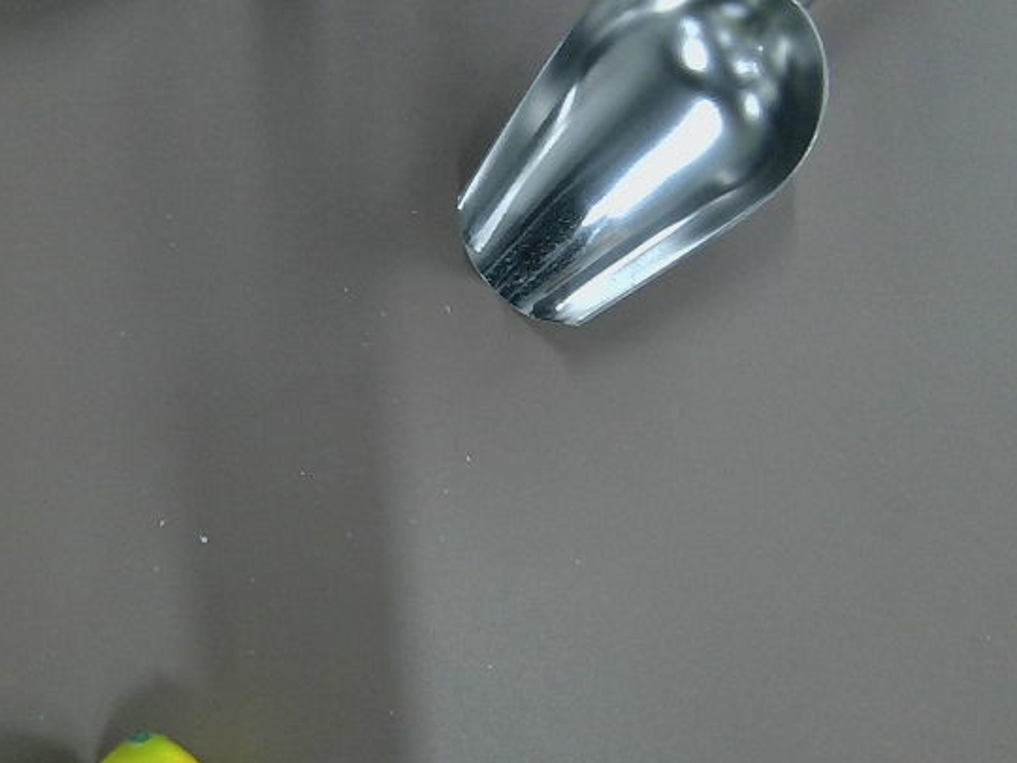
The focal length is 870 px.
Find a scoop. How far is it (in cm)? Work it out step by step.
Position in the image: (646, 136)
Edges: (585, 10), (790, 174)
Size in pixels = √((790 - 585)² + (174 - 10)²) = 263 px
True size ≈ 9.7 cm
Distance = focal length × true size / size in pixels = 870 × 9.7 / 263 = 32.1 cm
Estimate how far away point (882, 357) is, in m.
0.345
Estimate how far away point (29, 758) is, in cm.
37.8
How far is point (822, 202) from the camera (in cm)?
34.7
